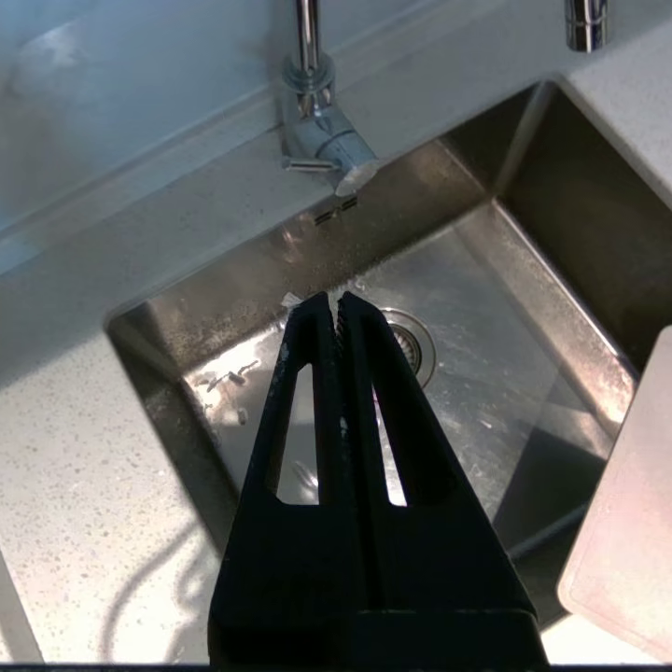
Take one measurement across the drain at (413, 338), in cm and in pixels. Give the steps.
Actual size ≈ 9.1 cm
Edges: (400, 311), (431, 374)
Size in the image = sqrt((431 - 400)^2 + (374 - 311)^2) = 70 px
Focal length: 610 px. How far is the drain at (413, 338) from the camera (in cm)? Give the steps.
Distance from the camera = focal length * actual size / size in the image = 610 * 9.1 / 70 = 79.3 cm
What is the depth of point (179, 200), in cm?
62.8
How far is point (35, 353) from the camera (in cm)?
57.5
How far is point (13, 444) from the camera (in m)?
0.544
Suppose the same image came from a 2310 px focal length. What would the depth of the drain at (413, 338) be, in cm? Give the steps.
Distance from the camera = focal length * actual size / size in the image = 2310 * 9.1 / 70 = 300.3 cm
